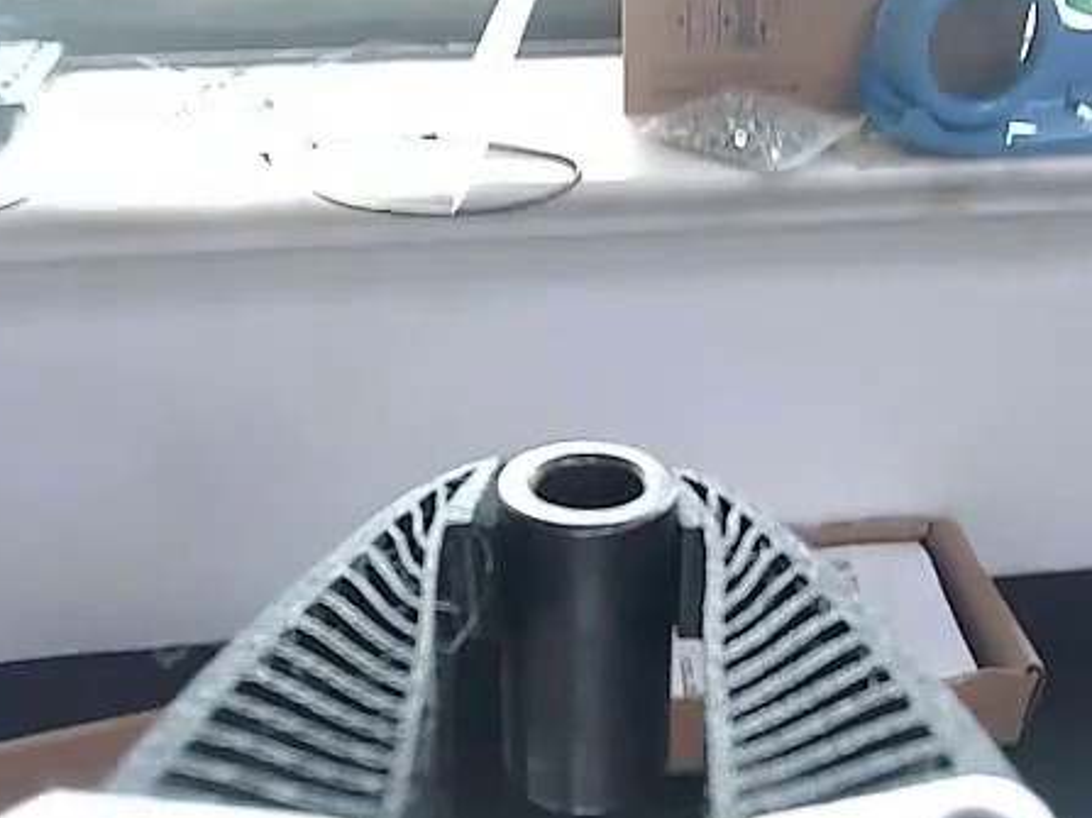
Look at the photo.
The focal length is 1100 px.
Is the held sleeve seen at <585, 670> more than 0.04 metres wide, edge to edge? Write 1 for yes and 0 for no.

0

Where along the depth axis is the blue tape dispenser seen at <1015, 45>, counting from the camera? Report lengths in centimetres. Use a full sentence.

The estimated depth of the blue tape dispenser seen at <1015, 45> from the camera is 48 centimetres.

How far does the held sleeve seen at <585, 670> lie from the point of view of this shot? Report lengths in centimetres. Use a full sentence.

The camera sees the held sleeve seen at <585, 670> at a depth of 13 centimetres.

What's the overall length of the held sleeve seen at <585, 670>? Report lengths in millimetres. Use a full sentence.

The true length of the held sleeve seen at <585, 670>, not its pixel size, is 44 millimetres.

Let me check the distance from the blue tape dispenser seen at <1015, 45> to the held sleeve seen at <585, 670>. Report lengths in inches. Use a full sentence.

The vector from the blue tape dispenser seen at <1015, 45> to the held sleeve seen at <585, 670> has a length of 17 inches.

